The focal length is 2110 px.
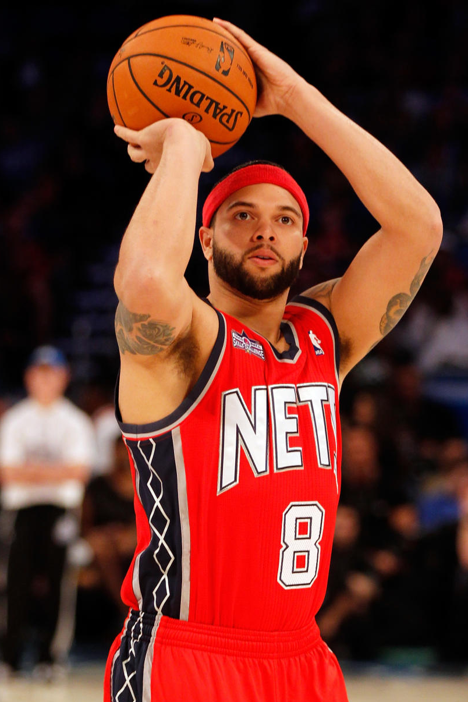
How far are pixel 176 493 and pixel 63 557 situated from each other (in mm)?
11978

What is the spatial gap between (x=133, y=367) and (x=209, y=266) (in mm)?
1177

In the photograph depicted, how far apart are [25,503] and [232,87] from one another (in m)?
11.5

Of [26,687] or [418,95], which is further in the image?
[418,95]

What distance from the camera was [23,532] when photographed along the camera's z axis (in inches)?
681

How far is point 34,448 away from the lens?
57.5 ft

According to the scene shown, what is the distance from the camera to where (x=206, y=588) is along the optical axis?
220 inches

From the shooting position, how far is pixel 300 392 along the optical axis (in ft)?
19.8

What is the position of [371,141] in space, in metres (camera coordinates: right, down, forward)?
(0.41, -0.63, 6.40)

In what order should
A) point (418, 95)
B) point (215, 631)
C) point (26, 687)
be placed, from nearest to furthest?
point (215, 631), point (26, 687), point (418, 95)

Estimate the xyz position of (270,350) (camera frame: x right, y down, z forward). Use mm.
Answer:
(107, -1, 6114)

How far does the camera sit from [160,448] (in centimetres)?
561

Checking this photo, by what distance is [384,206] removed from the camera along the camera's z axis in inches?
251

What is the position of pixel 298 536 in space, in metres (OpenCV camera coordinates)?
(0.18, 0.51, 5.76)

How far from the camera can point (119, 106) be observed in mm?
6344

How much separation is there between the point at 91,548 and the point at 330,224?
5986mm

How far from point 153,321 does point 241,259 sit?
981mm

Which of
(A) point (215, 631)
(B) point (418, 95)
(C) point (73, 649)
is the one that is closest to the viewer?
(A) point (215, 631)

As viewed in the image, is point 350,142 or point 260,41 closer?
point 350,142

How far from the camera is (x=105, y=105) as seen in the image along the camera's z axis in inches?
1097

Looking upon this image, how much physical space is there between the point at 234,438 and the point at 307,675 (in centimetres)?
67

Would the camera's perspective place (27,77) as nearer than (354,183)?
No

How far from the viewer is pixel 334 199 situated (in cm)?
2478
